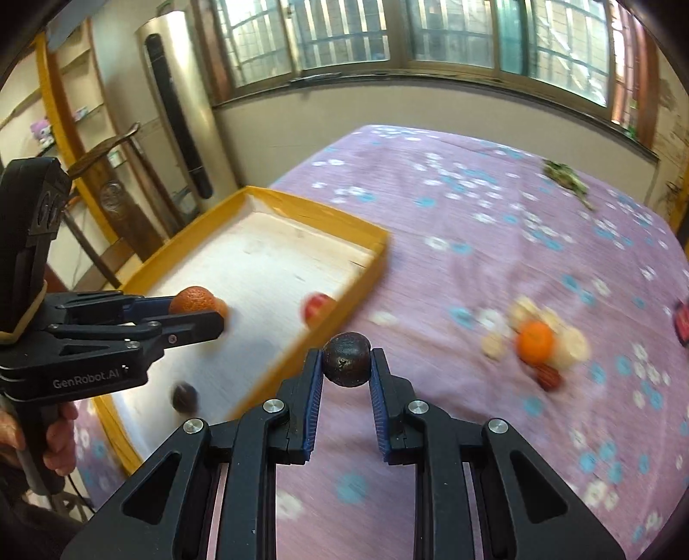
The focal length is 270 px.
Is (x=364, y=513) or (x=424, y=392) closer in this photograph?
(x=364, y=513)

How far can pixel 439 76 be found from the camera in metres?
0.84

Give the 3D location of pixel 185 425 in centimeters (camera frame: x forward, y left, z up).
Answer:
(6.3, 4.8, -4.3)

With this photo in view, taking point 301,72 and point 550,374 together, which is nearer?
point 550,374

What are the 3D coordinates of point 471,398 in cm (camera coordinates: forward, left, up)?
(17.0, -9.7, -8.4)

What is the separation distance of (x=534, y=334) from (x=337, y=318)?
163 mm

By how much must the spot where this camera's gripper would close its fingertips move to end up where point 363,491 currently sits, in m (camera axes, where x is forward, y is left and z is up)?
(0.010, -0.013, -0.100)

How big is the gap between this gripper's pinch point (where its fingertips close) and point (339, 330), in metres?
0.10

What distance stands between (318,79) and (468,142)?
1055 mm

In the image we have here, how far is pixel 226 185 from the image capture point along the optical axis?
172.6 cm

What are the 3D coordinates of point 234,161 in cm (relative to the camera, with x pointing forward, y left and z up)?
(182.2, 86.9, 101.0)

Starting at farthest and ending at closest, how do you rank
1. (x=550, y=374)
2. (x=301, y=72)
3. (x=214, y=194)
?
1. (x=214, y=194)
2. (x=301, y=72)
3. (x=550, y=374)

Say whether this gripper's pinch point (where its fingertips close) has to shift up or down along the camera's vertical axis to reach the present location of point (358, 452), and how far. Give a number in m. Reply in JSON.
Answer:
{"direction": "down", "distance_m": 0.078}

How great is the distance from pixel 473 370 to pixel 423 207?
0.756ft

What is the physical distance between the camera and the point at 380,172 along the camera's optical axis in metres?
0.41

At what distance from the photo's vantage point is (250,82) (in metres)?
1.46

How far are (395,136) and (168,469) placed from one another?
2.036ft

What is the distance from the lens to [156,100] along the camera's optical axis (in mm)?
1063

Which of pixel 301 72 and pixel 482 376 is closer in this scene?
pixel 482 376

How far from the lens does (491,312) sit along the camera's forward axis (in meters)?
0.21

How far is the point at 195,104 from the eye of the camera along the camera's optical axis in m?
1.22

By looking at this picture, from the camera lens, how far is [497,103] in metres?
0.79

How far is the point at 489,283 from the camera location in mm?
235

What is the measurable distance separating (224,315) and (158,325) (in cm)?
12.4

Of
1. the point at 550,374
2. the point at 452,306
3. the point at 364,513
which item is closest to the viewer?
the point at 364,513

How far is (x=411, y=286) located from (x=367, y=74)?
1.27 meters

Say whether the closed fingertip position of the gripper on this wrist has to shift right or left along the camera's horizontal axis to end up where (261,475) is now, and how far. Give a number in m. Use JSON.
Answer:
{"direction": "left", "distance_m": 0.021}
